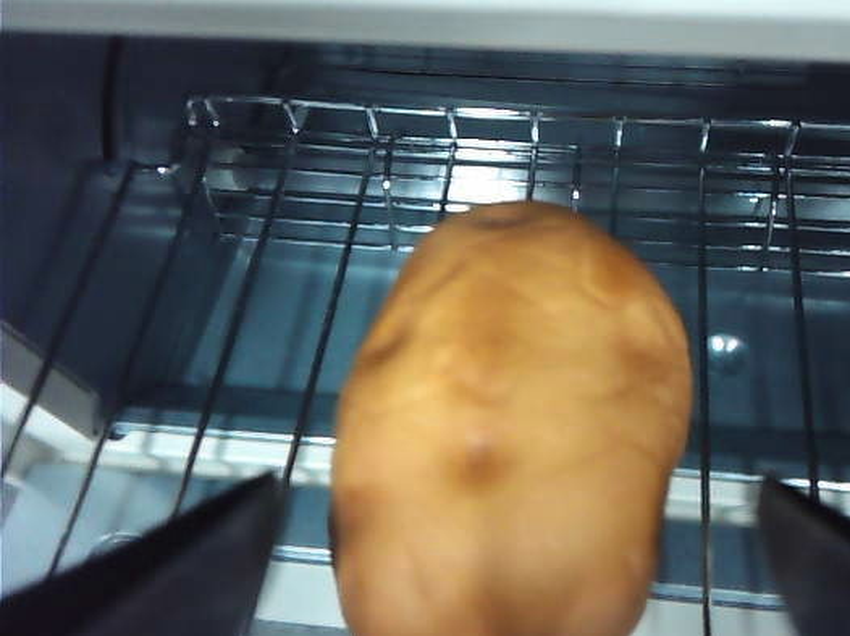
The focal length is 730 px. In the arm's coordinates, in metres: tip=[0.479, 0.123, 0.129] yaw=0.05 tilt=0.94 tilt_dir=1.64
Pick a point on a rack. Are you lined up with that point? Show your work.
Rack: pixel (534, 171)
Where the gripper would land if lowered straight down: (529, 486)
Offset right in the image ≈ 0.000 m
Offset up in the image ≈ 0.148 m
Image right, in the arm's axes = (cos(yaw), sin(yaw)) = (cos(0.05), sin(0.05)) = (0.999, 0.050)
Image up, in the arm's axes = (-sin(yaw), cos(yaw)) = (-0.050, 0.999)
Move = offset right * image right + offset up * image up = 0.000 * (0.999, 0.050) + 0.148 * (-0.050, 0.999) = (-0.007, 0.148) m
Goal = tip + move = (0.479, 0.123) + (-0.007, 0.148) = (0.472, 0.271) m
Length of the move = sqrt((-0.007)^2 + 0.148^2) = 0.148 m
Lined up (within 0.02 m)? 0.148 >= 0.02, so no
